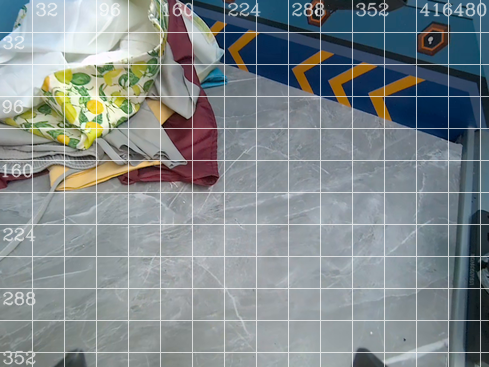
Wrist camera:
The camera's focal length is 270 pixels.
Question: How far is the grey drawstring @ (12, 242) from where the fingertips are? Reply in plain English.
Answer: Something like 31.6 cm.

